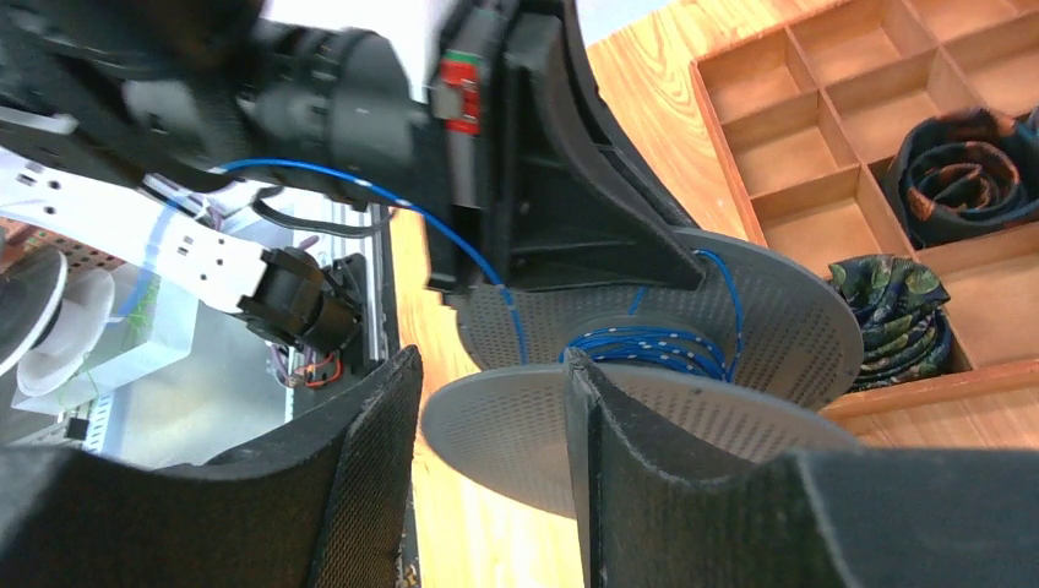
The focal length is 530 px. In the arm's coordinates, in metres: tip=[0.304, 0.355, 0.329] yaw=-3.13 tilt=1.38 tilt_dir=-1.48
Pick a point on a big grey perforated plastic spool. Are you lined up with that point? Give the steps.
Big grey perforated plastic spool: pixel (491, 417)
Spot straight below the gripper: (664, 496)
Gap right in the image: about -0.032 m
Gap up in the image: about 0.003 m
Image right, in the arm's axes = (cos(yaw), sin(yaw)) = (cos(-3.13), sin(-3.13)) = (-1.000, -0.012)
Image up, in the arm's axes = (-sin(yaw), cos(yaw)) = (0.012, -1.000)
Move = gap right * image right + gap up * image up = -0.032 * (-1.000, -0.012) + 0.003 * (0.012, -1.000) = (0.032, -0.003) m
Goal = tip + move = (0.304, 0.355) + (0.032, -0.003) = (0.336, 0.352) m
Distance to move = sqrt(0.032^2 + (-0.003)^2) = 0.032 m
Lined up (within 0.02 m)? 0.032 >= 0.02, so no
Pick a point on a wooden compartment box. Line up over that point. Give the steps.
Wooden compartment box: pixel (816, 94)
Spot straight below the gripper: (664, 496)
Gap right in the image: about 0.176 m
Gap up in the image: about 0.303 m
Image right, in the arm's axes = (cos(yaw), sin(yaw)) = (cos(-3.13), sin(-3.13)) = (-1.000, -0.012)
Image up, in the arm's axes = (-sin(yaw), cos(yaw)) = (0.012, -1.000)
Move = gap right * image right + gap up * image up = 0.176 * (-1.000, -0.012) + 0.303 * (0.012, -1.000) = (-0.172, -0.305) m
Goal = tip + move = (0.304, 0.355) + (-0.172, -0.305) = (0.132, 0.050) m
Distance to move = sqrt((-0.172)^2 + (-0.305)^2) = 0.350 m
Lined up to begin with (within 0.02 m)? 0.350 >= 0.02, so no
